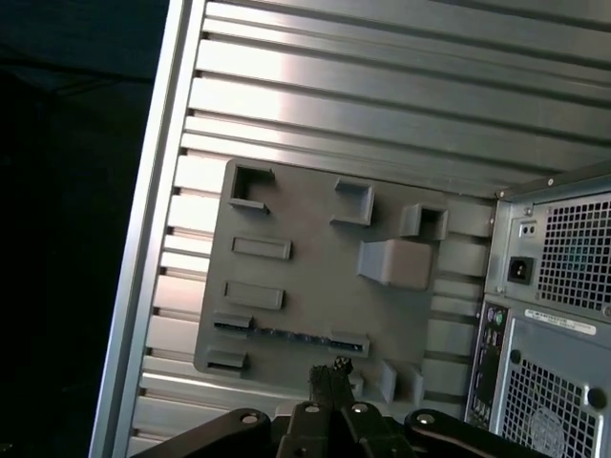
1. Can you estimate how far the thin green-blue ram stick seen at [294, 334] is from the surface at [393, 361]? Answer in m. Just the number.
0.100
2. dist the power supply seen at [562, 278] to the surface at [520, 355]? Answer in m. Just the number.
0.068
3. What's the depth to the power supply seen at [562, 278]? Answer in m. Just the number.
0.280
